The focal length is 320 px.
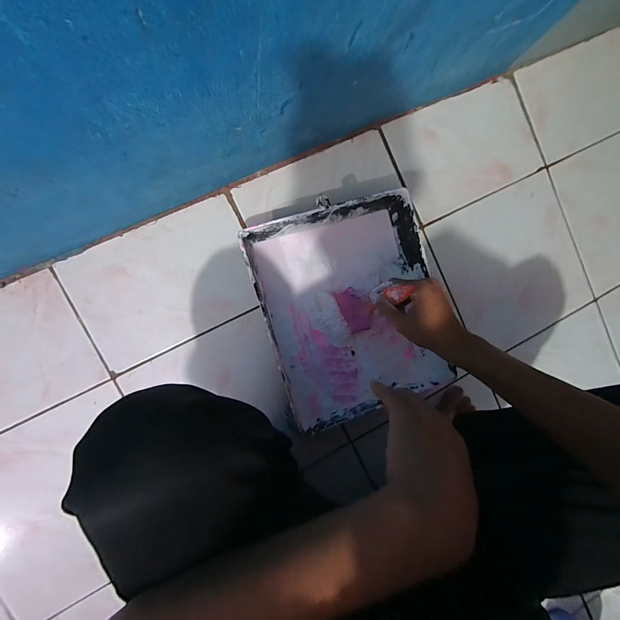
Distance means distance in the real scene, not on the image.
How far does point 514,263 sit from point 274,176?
0.496 m

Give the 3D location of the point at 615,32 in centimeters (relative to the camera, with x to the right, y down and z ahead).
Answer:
(62.0, -56.3, 65.5)

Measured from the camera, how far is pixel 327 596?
0.186 m

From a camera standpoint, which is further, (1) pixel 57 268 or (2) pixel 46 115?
(1) pixel 57 268

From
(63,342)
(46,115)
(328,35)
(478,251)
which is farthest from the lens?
(478,251)

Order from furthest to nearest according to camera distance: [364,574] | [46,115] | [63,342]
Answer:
[63,342] → [46,115] → [364,574]

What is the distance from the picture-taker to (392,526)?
19.8cm

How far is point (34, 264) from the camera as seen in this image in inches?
19.52

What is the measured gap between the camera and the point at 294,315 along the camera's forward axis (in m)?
0.548

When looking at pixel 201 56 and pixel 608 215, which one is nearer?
pixel 201 56

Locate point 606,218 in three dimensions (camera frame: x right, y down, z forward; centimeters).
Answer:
(61.0, -18.9, 66.4)

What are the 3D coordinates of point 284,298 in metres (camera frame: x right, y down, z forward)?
(-0.044, -0.020, 0.546)

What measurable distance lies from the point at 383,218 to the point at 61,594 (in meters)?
0.827

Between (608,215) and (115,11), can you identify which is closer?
(115,11)

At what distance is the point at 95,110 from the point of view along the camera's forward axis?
26.5cm

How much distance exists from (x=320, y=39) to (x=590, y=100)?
67.1 centimetres

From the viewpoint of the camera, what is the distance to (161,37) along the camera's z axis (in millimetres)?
229

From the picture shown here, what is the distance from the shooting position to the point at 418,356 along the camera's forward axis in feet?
1.881

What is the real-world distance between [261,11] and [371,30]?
0.465 ft

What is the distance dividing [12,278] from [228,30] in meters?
0.487

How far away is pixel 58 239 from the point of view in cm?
45.8

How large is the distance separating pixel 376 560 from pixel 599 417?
0.905 feet

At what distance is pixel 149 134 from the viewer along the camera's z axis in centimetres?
32.2
